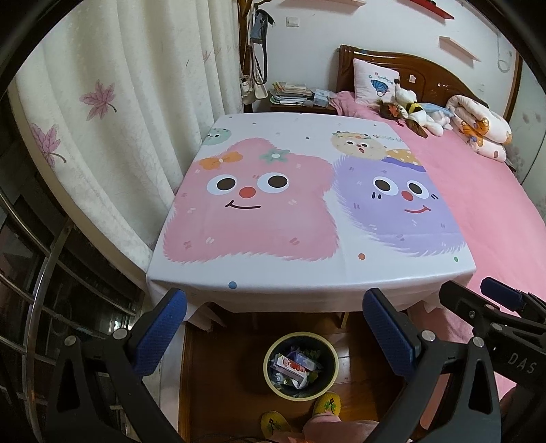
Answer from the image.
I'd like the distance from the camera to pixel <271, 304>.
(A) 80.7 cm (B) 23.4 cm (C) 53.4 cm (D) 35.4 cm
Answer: (D)
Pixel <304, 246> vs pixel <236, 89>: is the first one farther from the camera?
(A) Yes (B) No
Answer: (B)
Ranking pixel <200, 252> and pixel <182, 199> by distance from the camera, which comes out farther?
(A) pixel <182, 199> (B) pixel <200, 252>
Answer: (A)
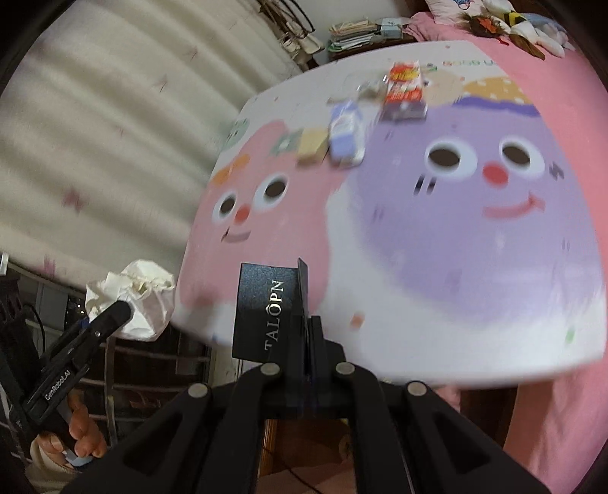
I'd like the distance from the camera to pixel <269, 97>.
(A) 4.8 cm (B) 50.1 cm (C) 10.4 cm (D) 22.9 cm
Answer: (B)
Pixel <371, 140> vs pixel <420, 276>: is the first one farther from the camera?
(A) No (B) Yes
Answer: (B)
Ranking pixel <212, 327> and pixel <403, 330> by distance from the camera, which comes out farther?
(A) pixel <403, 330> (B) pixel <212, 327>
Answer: (B)
